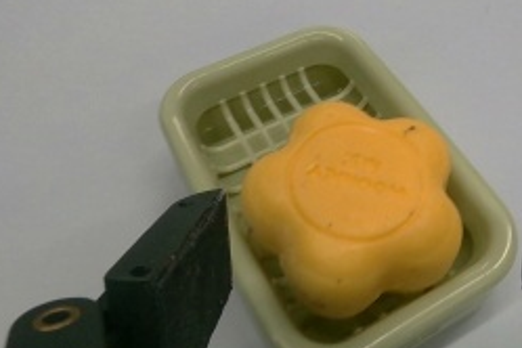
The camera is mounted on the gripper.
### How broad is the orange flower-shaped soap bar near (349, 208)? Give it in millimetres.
Around 64 mm across.

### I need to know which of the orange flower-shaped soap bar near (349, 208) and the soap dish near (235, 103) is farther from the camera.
Probably the soap dish.

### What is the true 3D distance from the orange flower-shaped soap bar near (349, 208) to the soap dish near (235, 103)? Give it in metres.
Roughly 0.084 m.

